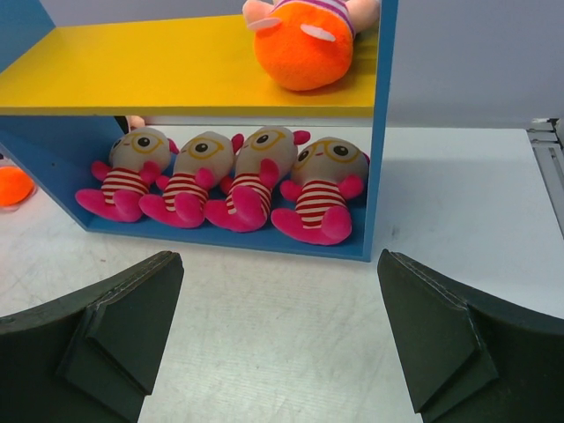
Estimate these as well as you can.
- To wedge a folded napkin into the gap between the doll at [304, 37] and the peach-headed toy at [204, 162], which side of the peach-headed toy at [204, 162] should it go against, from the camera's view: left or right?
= right
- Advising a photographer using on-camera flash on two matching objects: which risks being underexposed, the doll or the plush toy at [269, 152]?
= the plush toy
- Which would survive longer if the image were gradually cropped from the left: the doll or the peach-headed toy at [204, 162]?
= the doll
